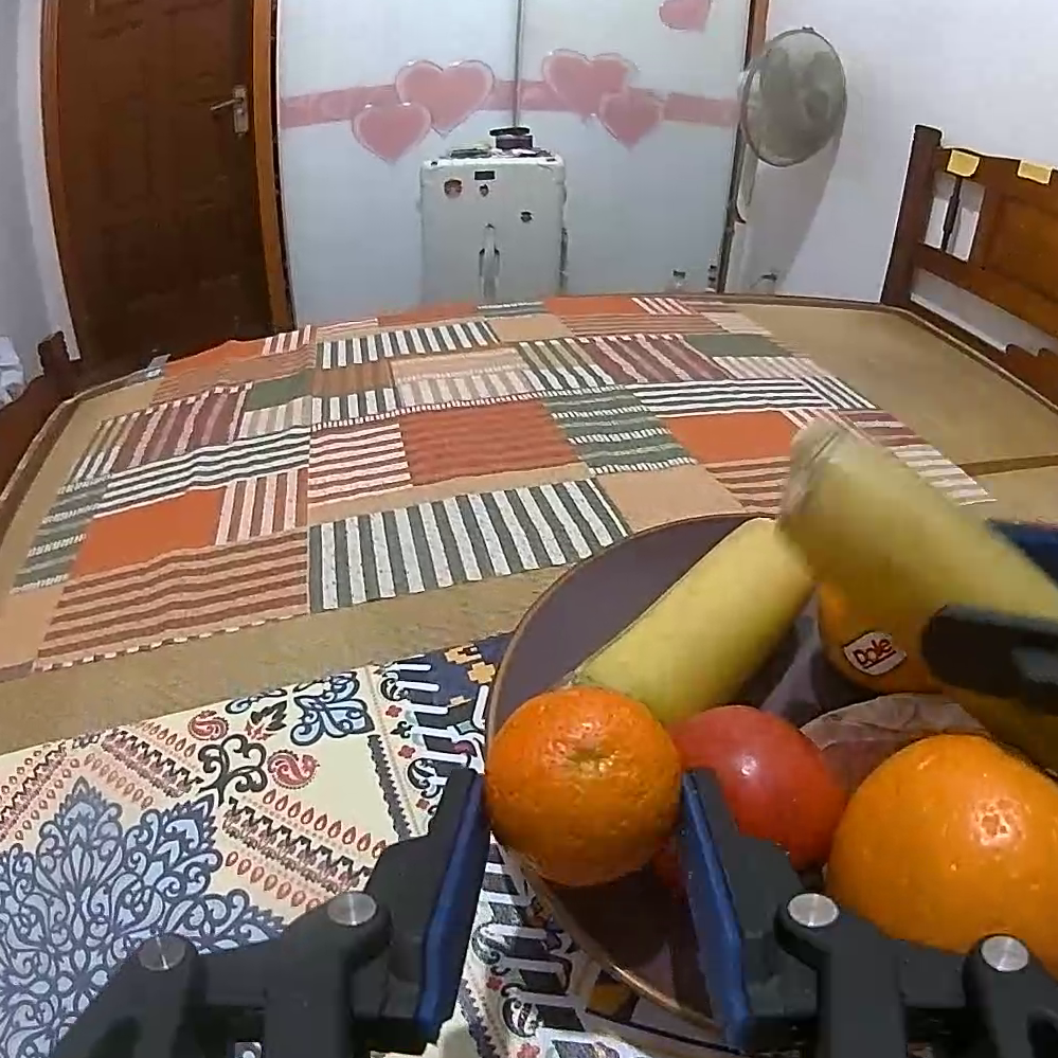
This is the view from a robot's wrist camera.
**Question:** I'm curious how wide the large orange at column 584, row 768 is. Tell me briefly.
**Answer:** Probably around 3.4 cm.

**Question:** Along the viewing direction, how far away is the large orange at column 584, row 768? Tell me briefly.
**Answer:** 10.6 cm.

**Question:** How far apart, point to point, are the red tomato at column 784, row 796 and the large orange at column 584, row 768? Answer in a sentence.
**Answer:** The distance is about 4.6 cm.

